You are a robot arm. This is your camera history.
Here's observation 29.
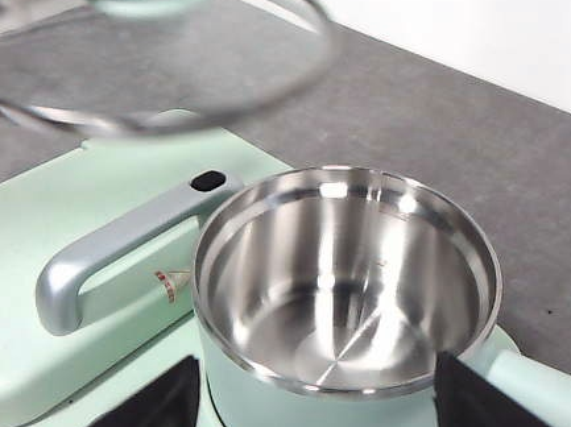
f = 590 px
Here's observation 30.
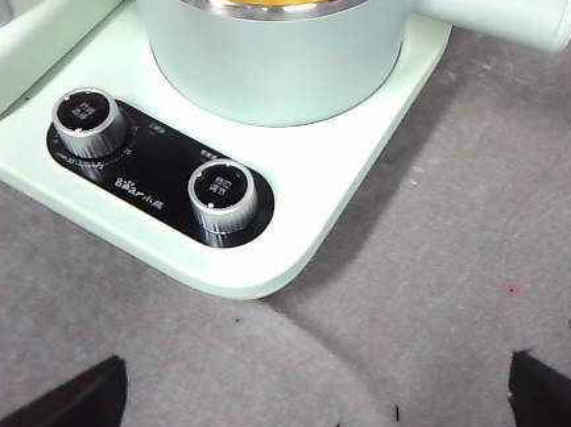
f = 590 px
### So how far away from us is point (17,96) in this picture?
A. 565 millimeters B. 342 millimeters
B. 342 millimeters

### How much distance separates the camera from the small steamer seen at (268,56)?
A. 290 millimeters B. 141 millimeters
A. 290 millimeters

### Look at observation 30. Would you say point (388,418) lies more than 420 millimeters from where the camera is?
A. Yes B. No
B. No

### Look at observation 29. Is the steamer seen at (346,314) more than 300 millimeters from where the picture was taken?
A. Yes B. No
A. Yes

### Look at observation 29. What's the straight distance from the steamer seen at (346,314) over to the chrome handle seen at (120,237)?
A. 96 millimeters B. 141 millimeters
B. 141 millimeters

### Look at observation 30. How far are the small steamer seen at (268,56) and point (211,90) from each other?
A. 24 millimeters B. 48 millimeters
B. 48 millimeters

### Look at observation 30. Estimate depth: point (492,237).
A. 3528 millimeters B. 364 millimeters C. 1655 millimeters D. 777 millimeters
B. 364 millimeters

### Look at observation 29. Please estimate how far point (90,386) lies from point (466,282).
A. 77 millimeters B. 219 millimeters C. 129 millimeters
B. 219 millimeters

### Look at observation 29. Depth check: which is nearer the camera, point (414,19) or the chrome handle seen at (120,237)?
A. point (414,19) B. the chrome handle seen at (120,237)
B. the chrome handle seen at (120,237)

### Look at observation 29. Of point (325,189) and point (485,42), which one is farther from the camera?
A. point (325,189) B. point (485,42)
B. point (485,42)

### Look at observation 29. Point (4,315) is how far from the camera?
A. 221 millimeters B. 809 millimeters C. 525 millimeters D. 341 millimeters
D. 341 millimeters

